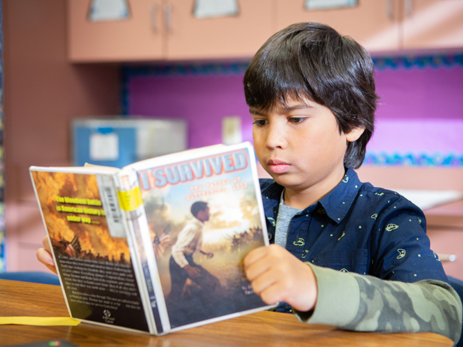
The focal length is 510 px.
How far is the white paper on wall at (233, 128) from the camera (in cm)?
250.2
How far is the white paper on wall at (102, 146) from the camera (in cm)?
235.4
